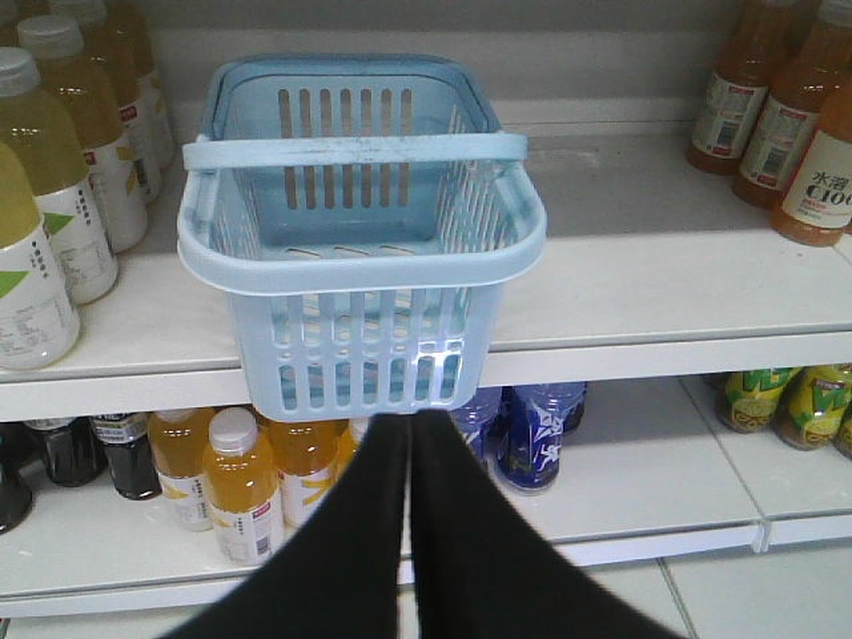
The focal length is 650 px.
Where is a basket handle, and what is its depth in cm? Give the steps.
Pixel: (205, 153)
Endpoints: (184, 153), (526, 148)
Apparent span = sqrt((526 - 184)**2 + (153 - 148)**2) = 342 px
Actual span ~ 16.7 cm
Distance from the camera = focal length * actual span / apparent span = 650 * 16.7 / 342 = 31.7 cm
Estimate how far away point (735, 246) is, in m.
0.610
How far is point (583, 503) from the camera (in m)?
0.740
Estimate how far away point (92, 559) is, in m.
0.660
